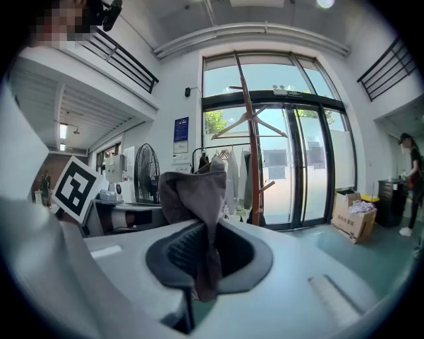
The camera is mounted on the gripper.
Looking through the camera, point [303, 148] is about 137cm away.
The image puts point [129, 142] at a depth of 208cm.
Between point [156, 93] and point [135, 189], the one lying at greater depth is point [156, 93].
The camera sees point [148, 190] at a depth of 86cm.
